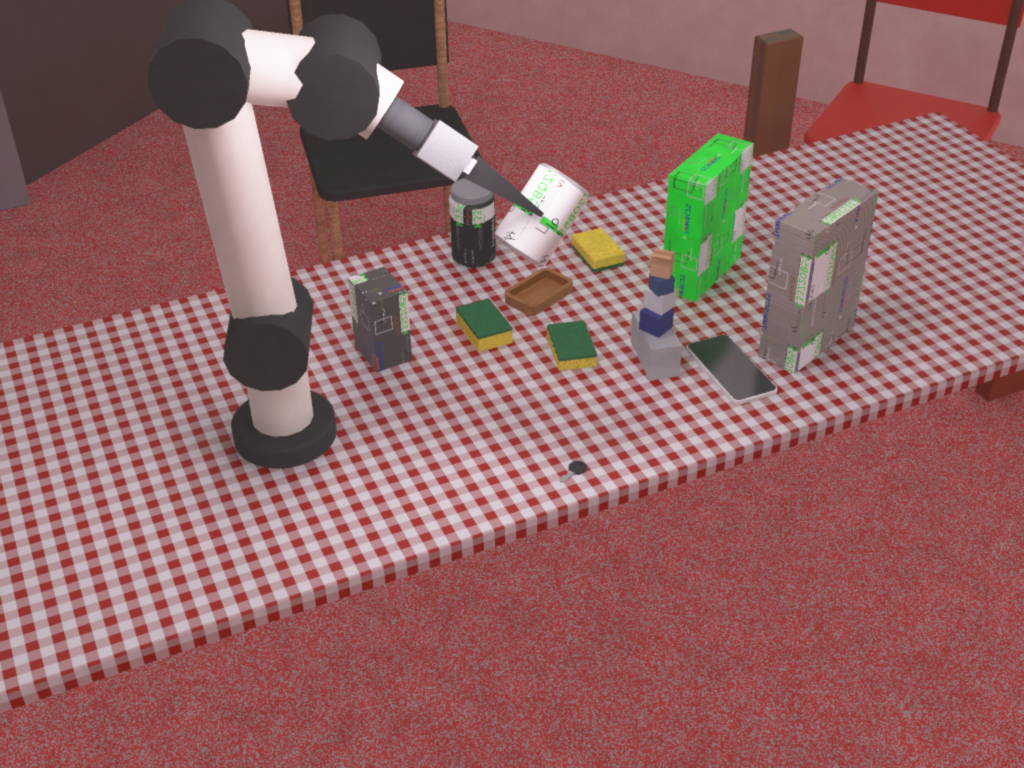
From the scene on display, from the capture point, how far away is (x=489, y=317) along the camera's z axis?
6.461 feet

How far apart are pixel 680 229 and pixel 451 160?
1.821 feet

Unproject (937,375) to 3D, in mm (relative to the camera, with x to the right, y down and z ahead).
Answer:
(618, -12, 1894)

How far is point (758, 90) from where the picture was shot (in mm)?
3560

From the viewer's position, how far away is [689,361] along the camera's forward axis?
6.322 ft

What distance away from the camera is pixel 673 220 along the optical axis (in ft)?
6.523

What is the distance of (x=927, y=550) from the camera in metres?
2.908

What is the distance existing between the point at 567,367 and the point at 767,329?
0.970 ft

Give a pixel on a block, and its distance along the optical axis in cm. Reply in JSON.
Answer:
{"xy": [661, 285], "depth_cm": 183.0}

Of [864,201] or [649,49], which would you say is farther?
[649,49]

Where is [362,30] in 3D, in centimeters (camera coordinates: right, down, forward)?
(-17.7, -41.9, 154.7)

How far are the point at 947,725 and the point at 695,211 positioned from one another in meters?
1.230

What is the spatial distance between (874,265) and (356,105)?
39.34 inches

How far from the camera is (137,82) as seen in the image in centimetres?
455.7

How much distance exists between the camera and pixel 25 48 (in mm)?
4086

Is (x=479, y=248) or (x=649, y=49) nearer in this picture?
(x=479, y=248)

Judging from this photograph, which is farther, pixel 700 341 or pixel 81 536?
pixel 700 341

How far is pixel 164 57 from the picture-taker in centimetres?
139.4
